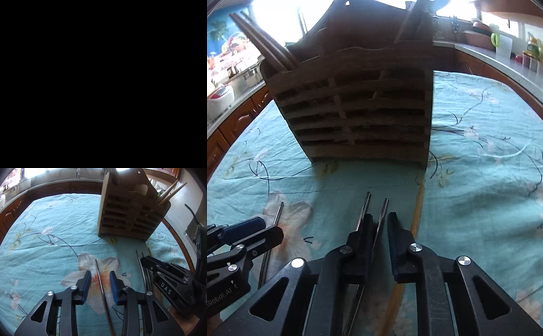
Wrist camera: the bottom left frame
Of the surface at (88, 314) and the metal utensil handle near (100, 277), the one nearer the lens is the surface at (88, 314).
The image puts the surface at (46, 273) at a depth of 10.9 centimeters.
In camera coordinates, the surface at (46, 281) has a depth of 10.3 centimeters.
